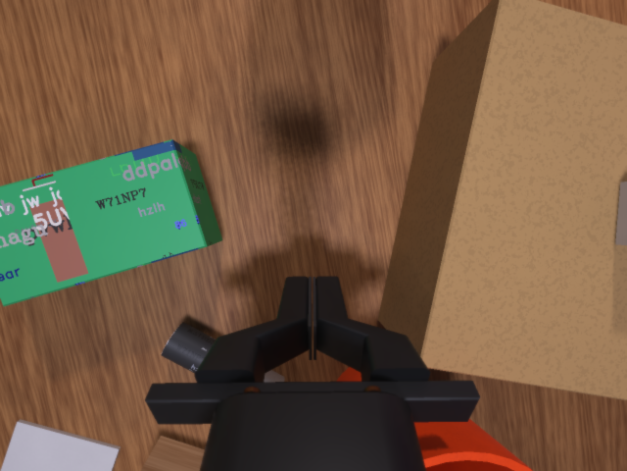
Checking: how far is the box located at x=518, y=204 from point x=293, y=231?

4.6 inches

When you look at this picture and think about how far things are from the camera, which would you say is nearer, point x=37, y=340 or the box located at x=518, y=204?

the box located at x=518, y=204

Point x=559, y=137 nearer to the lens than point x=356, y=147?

yes

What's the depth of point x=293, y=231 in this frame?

7.8 inches

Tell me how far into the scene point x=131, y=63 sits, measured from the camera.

7.2 inches

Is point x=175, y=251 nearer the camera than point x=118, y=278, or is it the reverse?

point x=175, y=251

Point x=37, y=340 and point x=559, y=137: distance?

11.6 inches

